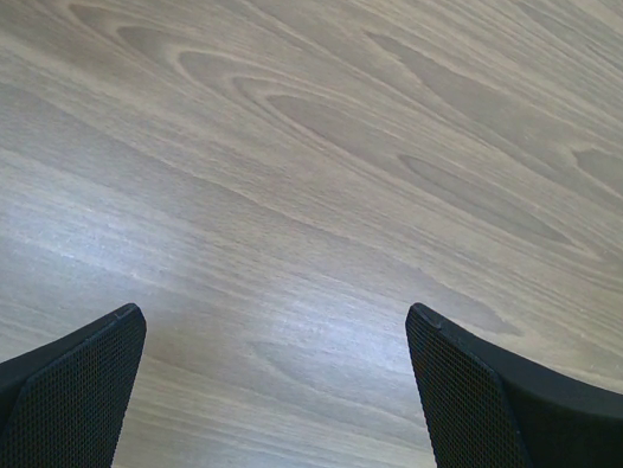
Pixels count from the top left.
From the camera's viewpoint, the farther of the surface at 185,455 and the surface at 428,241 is the surface at 428,241.
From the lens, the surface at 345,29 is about 31.7 cm away.
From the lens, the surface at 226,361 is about 25.6 cm away.
